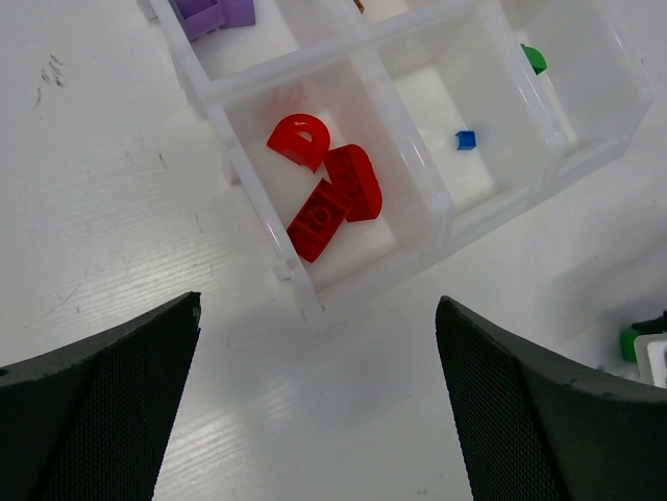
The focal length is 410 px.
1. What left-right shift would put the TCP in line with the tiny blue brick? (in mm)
132 mm to the right
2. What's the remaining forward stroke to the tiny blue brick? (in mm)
255 mm
